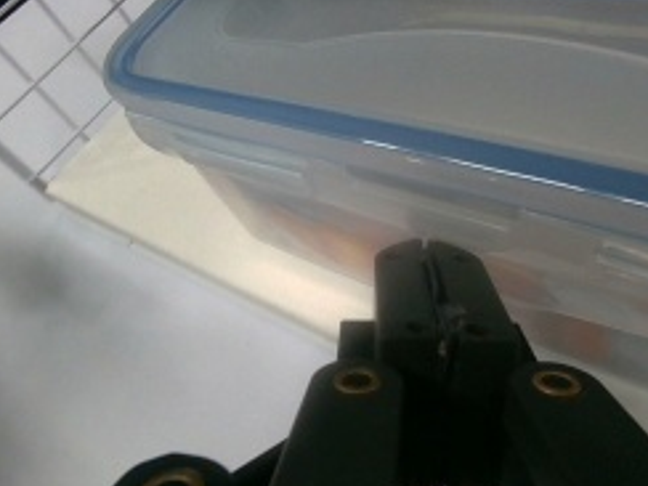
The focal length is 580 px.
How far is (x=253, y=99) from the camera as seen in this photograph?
101 mm

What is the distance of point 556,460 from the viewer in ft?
0.190

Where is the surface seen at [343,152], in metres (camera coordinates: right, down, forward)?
(0.003, -0.014, 0.091)

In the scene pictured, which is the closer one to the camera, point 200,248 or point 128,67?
point 128,67

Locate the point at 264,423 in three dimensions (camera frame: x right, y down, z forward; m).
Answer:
(-0.017, 0.051, 0.163)

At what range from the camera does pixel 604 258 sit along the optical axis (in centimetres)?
7.9

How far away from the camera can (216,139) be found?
113mm

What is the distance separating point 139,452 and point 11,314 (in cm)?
9.6

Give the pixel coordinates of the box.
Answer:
[625, 118]

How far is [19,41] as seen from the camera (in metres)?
0.396

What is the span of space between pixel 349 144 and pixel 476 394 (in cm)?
4.1

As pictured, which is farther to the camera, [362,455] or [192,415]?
[192,415]

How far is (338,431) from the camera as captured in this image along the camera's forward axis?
0.208 ft

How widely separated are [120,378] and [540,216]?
6.14 inches

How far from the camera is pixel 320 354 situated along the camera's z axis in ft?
0.553

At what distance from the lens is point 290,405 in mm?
163

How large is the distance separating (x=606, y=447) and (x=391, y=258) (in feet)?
0.157

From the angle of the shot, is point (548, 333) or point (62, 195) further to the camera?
point (62, 195)
